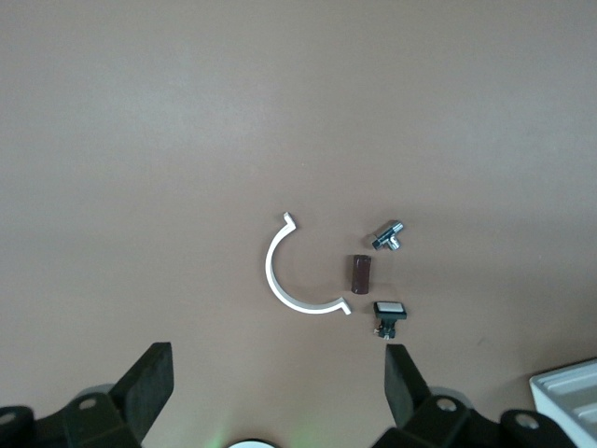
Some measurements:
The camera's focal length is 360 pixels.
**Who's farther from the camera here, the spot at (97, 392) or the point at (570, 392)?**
The point at (570, 392), I'd say.

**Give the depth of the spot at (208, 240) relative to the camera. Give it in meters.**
Estimated at 0.614 m.

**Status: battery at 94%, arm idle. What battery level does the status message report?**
The battery is at 94%.

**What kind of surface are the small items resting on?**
They are on a plain, smooth greyish-beige surface.

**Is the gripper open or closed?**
Open, with its fingers apart.

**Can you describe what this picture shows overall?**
Four small items lie on a plain greyish-beige surface: a curved white piece, a dark brown cylinder and two dark fittings with metallic or grey parts. Two black gripper fingers reach in from the bottom edge. Part of a pale tray or bin shows at the lower right, and the edge of something white and rounded shows at the bottom.

